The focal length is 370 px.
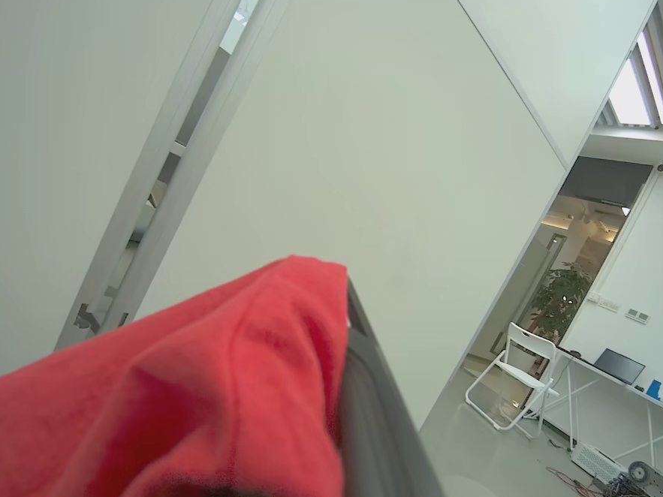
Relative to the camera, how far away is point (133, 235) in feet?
1.708

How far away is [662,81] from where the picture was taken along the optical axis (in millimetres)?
2604

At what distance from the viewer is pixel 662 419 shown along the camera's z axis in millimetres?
2891

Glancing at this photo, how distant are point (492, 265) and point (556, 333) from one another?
3483 mm

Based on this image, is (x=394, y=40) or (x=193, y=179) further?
(x=394, y=40)

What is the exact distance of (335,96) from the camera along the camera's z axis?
609mm

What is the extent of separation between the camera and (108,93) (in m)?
0.435

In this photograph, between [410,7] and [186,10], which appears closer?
[186,10]

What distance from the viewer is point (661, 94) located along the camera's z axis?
8.936ft

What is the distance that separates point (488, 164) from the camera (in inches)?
35.86

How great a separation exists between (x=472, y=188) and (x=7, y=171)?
88.7 centimetres

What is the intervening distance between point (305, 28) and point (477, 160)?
1.731 feet

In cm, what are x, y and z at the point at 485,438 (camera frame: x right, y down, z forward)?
(111.6, 137.9, 270.8)

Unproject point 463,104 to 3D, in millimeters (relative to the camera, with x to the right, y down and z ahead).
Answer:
(279, -304, 788)

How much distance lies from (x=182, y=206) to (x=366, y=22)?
1.359 feet

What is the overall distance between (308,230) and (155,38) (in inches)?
14.84

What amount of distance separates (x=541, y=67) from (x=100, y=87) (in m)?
0.943

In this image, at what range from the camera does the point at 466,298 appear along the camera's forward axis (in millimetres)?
1085

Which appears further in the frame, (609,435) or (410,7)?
(609,435)

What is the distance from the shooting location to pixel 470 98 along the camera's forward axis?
0.792 metres

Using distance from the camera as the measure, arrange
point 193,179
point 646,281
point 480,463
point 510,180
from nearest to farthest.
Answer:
point 193,179
point 510,180
point 480,463
point 646,281

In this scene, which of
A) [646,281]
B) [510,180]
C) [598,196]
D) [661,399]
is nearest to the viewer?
[510,180]

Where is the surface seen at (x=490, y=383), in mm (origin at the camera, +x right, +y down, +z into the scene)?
(1655, 1407, 3905)
